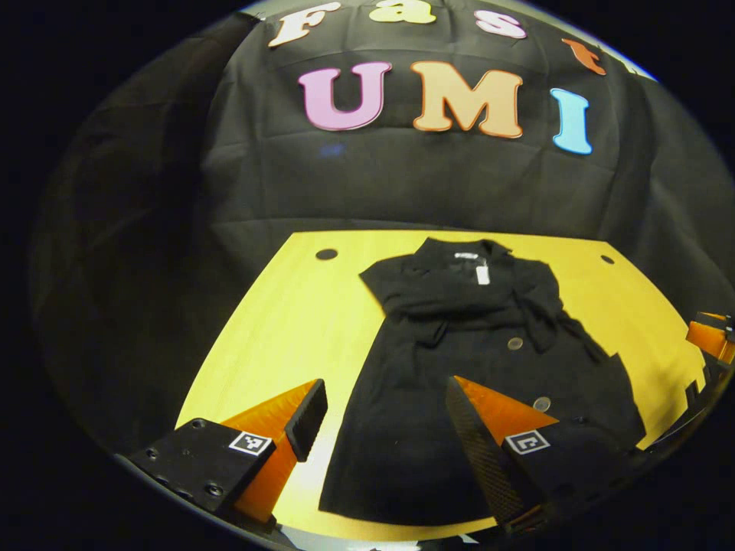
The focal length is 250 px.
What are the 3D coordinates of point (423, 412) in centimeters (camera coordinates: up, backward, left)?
(-17.0, -22.1, -5.7)

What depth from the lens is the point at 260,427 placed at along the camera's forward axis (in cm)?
7.6

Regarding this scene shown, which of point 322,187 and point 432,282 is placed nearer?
point 432,282

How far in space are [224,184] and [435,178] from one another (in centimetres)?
78.5

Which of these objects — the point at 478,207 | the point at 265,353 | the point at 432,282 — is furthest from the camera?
the point at 478,207

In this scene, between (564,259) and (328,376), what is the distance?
24.21 inches

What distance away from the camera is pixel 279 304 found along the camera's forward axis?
413 millimetres

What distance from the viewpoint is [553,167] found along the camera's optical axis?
0.539m

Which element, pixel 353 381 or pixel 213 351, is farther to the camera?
pixel 213 351

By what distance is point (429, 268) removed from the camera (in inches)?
18.00

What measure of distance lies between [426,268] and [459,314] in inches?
6.37

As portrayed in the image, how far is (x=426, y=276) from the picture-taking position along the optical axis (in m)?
0.429

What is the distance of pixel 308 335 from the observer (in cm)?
34.7

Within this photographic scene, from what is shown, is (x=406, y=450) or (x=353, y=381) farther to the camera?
(x=353, y=381)

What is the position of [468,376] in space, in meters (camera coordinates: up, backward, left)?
(-0.139, -0.252, -0.119)

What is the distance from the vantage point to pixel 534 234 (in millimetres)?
718

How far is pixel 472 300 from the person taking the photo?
0.315 meters

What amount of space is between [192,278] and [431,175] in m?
0.911

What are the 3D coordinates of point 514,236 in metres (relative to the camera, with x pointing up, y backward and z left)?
(0.131, -0.595, -0.418)

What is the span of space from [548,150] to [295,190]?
2.881ft

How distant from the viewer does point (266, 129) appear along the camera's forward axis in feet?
2.208

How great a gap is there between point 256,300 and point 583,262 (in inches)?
31.16

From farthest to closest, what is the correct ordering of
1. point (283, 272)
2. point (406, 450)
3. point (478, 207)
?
point (478, 207) → point (283, 272) → point (406, 450)
